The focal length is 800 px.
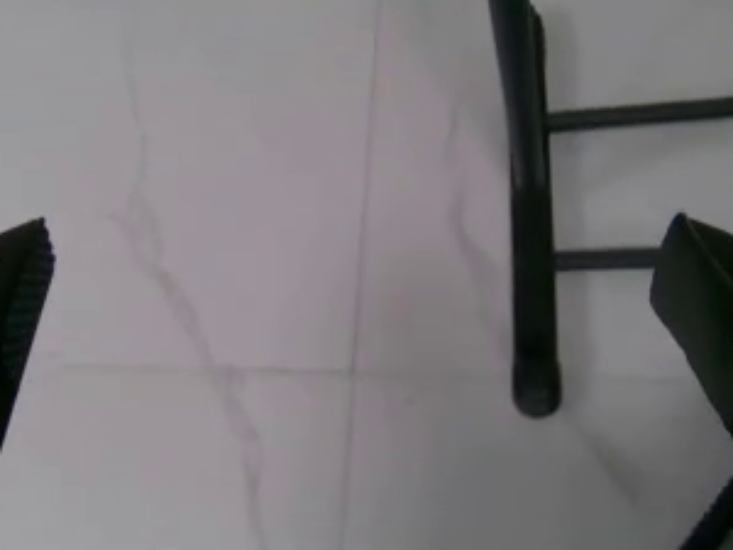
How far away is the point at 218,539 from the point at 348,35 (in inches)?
21.38

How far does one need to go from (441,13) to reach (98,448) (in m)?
0.579

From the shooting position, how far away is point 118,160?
34.98 inches

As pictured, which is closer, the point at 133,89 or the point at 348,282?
the point at 348,282

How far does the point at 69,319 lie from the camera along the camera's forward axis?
0.832 metres

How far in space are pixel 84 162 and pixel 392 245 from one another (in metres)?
0.382

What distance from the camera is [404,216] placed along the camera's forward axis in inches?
31.25

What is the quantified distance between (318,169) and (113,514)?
0.400 metres

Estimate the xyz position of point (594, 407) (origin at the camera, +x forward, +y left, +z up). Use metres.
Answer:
(0.698, -0.192, -0.112)

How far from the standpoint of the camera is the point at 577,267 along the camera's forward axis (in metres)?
0.732

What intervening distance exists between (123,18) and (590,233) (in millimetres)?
614

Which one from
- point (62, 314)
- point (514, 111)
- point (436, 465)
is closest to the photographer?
point (514, 111)

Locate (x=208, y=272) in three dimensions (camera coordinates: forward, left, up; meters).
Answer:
(0.816, 0.164, 0.003)

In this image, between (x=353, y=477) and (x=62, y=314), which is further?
(x=62, y=314)

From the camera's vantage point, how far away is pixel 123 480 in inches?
29.97

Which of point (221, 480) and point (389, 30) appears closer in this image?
point (221, 480)

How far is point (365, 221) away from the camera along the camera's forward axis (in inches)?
31.49

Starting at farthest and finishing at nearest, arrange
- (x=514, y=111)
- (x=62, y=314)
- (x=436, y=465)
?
(x=62, y=314)
(x=436, y=465)
(x=514, y=111)

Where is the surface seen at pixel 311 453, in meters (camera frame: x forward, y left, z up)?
(0.734, 0.052, -0.164)

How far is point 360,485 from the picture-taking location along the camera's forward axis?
2.349 ft

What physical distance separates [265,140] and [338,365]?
266 millimetres

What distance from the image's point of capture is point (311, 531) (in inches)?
27.97

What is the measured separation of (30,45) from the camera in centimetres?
97.8
